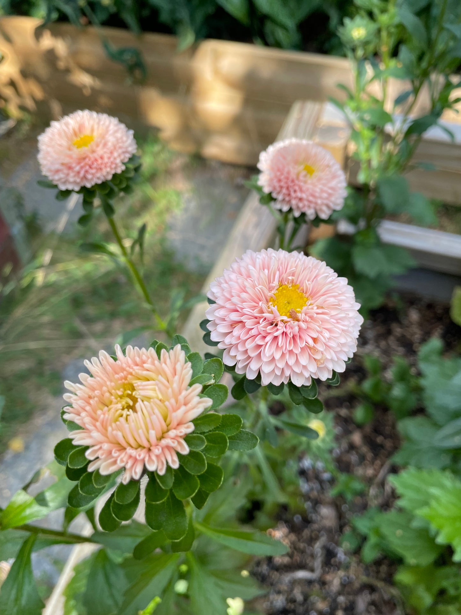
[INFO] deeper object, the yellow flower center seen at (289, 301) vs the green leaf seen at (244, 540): The green leaf
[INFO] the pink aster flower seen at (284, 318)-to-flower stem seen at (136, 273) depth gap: 15 centimetres
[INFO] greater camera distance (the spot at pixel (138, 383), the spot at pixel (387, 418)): The spot at pixel (387, 418)
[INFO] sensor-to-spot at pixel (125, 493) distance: 19 centimetres
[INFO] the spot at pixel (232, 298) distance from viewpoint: 21 centimetres
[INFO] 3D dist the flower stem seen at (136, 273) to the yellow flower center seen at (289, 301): 16 centimetres
